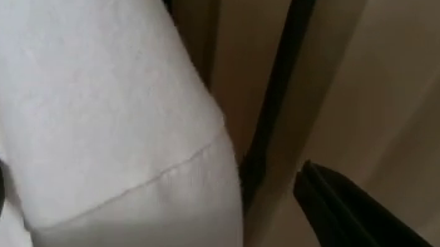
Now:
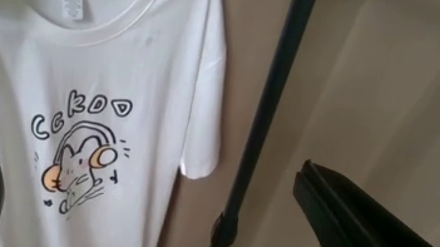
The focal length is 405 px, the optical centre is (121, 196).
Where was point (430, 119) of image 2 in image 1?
out of view
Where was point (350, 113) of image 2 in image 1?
[399, 30]
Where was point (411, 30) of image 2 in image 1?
out of view
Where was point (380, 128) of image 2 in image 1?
[436, 46]
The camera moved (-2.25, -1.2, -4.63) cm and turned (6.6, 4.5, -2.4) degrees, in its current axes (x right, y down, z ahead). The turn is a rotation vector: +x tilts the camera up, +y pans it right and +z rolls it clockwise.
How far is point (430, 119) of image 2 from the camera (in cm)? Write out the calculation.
Same point in image 1: out of view, so can't triangulate
Depth by eye ≈ 52.0 cm
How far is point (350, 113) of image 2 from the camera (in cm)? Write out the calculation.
Same point in image 1: (399, 30)
Lens distortion: too large to triangulate
Depth by eye ≈ 58.8 cm
